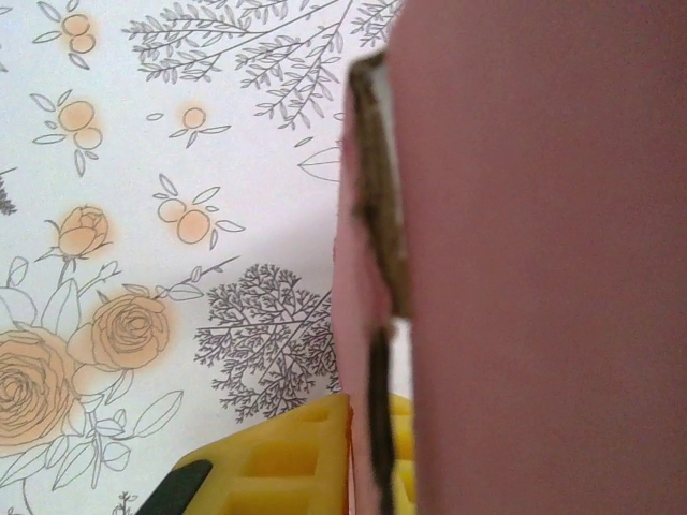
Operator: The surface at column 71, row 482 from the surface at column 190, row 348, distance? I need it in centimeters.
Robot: 5.7
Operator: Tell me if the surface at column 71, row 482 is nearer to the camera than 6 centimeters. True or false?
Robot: False.
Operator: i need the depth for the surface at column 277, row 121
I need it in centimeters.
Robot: 16.2
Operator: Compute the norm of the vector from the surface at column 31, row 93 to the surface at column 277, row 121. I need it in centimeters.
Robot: 9.2
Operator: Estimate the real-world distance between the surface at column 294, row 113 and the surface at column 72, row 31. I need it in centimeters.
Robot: 9.1
